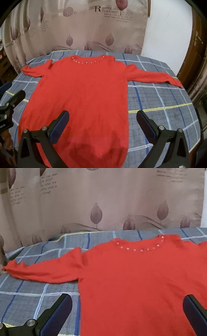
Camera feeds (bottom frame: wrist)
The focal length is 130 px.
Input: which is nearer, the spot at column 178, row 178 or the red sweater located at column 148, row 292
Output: That would be the red sweater located at column 148, row 292.
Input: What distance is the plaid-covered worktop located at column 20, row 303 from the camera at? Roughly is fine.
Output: Roughly 27 cm.
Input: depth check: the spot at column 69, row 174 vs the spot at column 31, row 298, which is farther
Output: It's the spot at column 69, row 174.
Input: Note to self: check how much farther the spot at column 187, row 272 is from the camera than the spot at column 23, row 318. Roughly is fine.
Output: 5 cm farther.
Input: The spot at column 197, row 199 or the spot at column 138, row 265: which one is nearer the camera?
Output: The spot at column 138, row 265 is closer to the camera.
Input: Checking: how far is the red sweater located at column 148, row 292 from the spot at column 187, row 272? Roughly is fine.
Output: My estimate is 13 cm.
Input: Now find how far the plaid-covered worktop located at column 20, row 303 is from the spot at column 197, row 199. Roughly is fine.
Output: roughly 77 cm
